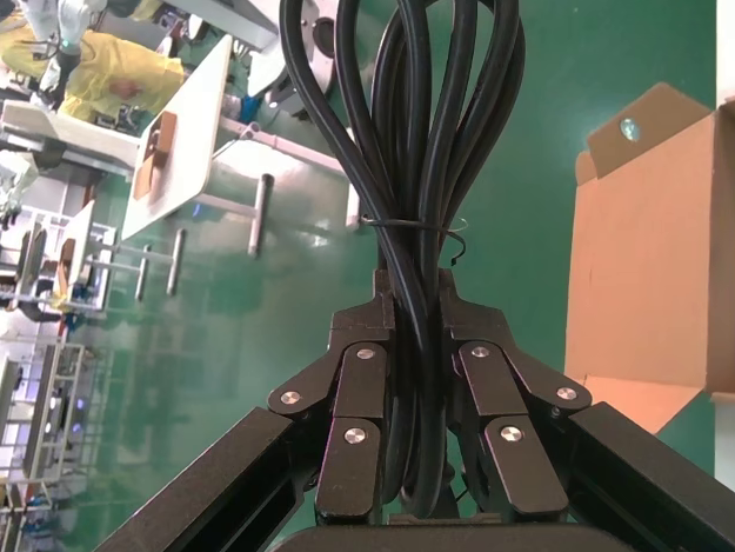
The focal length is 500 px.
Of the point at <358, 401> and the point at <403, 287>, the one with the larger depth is the point at <403, 287>.
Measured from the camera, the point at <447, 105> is 12.6 centimetres away.
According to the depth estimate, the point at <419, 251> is 13.0 centimetres from the camera.
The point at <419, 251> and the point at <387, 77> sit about 4.8 centimetres from each other.
